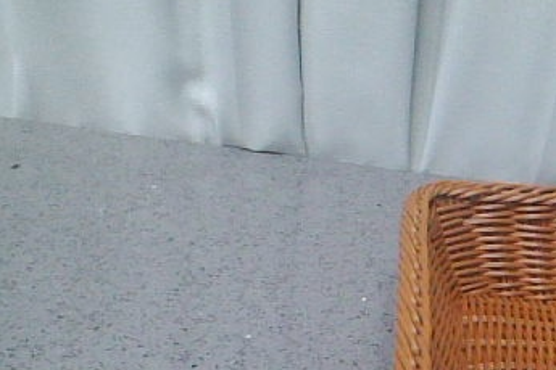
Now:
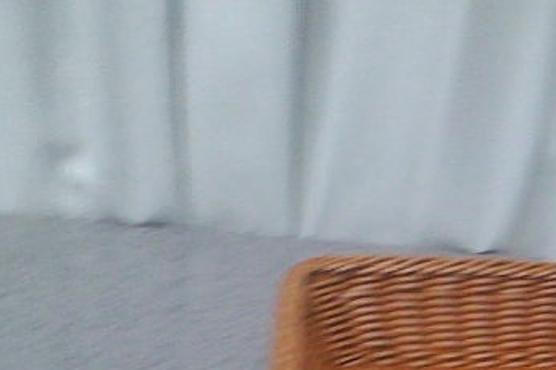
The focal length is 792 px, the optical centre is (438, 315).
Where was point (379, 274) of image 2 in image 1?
[503, 202]
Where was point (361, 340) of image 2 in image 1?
[485, 268]
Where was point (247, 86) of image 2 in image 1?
[375, 8]
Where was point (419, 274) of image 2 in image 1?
[545, 204]
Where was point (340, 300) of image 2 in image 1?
[463, 226]
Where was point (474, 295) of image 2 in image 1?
out of view
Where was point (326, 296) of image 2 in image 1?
[448, 222]
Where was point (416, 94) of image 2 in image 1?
[547, 21]
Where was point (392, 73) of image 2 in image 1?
out of view
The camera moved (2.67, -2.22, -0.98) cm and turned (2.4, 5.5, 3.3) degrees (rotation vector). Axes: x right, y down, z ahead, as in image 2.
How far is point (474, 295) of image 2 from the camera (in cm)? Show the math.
Match in image 1: out of view, so can't triangulate
Depth by eye ≈ 46.9 cm
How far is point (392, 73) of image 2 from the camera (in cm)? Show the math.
Match in image 1: out of view, so can't triangulate
Depth by eye ≈ 56.5 cm
